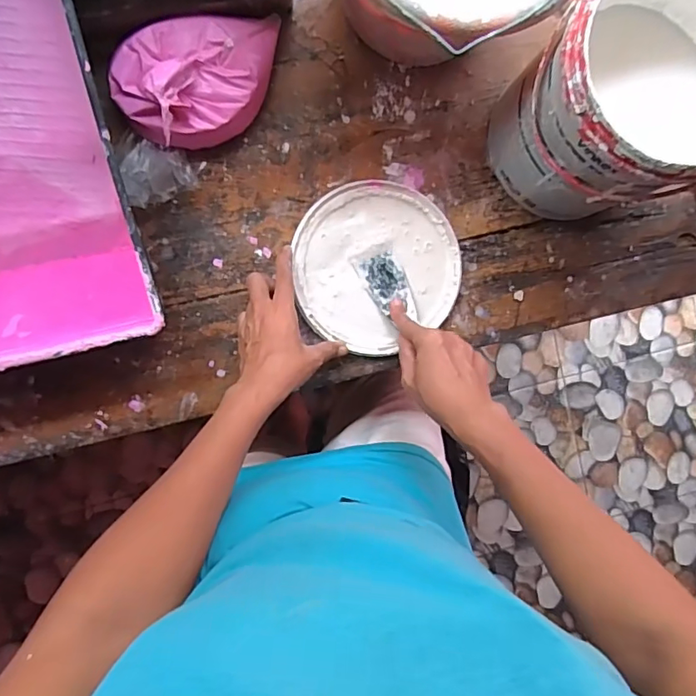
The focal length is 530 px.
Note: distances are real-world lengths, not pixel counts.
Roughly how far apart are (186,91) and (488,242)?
1.120ft

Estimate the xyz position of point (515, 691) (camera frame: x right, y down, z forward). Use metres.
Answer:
(0.058, 0.119, 0.184)

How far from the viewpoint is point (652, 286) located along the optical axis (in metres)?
0.611

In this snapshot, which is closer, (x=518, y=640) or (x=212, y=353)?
(x=518, y=640)

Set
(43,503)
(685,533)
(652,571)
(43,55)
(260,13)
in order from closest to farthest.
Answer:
1. (652,571)
2. (43,55)
3. (260,13)
4. (43,503)
5. (685,533)

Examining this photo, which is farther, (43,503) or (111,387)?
(43,503)

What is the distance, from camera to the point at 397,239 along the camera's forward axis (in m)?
0.565

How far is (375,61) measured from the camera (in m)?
0.556

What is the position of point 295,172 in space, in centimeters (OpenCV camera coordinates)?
(-5.4, -18.3, 55.3)

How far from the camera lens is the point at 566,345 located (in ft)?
4.545

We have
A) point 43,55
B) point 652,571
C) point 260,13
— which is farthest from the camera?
point 260,13

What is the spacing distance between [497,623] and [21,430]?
51.3cm

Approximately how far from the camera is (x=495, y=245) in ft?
1.913

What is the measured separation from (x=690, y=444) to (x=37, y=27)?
5.411ft

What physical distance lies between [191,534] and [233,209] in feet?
1.080

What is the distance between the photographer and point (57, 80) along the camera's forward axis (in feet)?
1.532

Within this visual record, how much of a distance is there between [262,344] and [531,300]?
306 millimetres

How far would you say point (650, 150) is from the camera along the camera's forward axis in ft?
1.839

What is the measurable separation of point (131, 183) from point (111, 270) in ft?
0.282

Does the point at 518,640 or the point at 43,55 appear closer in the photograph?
the point at 518,640

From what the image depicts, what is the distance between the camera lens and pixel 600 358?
4.587ft

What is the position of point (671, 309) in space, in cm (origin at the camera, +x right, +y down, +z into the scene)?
(86.6, -10.4, 142.2)

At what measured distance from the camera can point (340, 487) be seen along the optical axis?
1.442 ft
